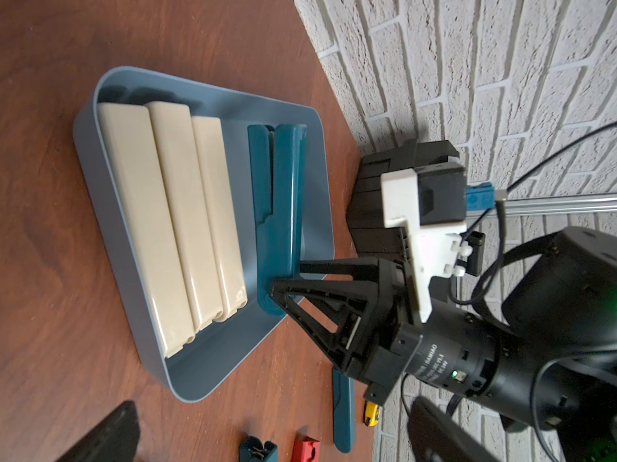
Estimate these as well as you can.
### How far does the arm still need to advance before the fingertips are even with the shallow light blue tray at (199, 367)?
Approx. 0.087 meters.

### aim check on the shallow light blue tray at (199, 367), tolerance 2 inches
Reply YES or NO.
NO

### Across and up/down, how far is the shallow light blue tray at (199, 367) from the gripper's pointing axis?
Left 0.060 meters, down 0.082 meters.

